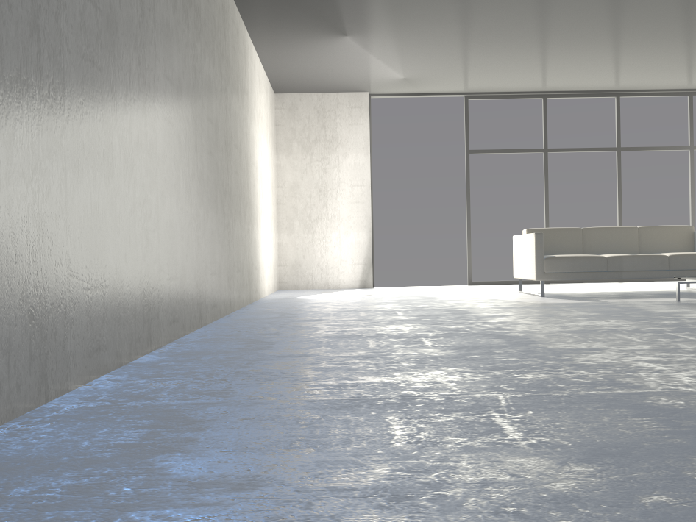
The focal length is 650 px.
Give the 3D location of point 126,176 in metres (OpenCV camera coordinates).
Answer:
(-0.88, -0.33, 2.60)

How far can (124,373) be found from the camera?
92.2 inches

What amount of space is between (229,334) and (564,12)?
4197 millimetres

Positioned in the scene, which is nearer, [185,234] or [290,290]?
[185,234]

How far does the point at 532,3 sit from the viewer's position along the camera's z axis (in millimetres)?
5446

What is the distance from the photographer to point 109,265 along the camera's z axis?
240 cm

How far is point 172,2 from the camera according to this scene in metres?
3.37

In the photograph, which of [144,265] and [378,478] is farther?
[144,265]

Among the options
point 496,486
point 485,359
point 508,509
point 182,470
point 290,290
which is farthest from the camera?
point 290,290

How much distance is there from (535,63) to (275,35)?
9.64 ft

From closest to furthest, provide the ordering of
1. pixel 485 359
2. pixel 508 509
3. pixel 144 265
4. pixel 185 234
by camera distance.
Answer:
1. pixel 508 509
2. pixel 485 359
3. pixel 144 265
4. pixel 185 234

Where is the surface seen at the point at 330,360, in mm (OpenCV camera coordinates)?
(-67, 388, 2540)

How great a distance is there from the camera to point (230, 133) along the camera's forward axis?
5.01 m

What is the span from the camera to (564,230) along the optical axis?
21.4ft

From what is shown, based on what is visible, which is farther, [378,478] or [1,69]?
[1,69]

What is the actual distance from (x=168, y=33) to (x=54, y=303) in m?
1.83

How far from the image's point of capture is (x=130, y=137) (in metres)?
2.66

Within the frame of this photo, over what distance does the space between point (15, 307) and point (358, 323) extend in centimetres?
244

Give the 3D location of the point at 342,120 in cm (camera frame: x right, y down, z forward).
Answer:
(-7, -178, 830)

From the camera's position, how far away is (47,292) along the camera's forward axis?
1.90 meters

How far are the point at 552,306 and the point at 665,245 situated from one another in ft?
7.98

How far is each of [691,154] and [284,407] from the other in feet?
27.5

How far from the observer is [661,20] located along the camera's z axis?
5892mm
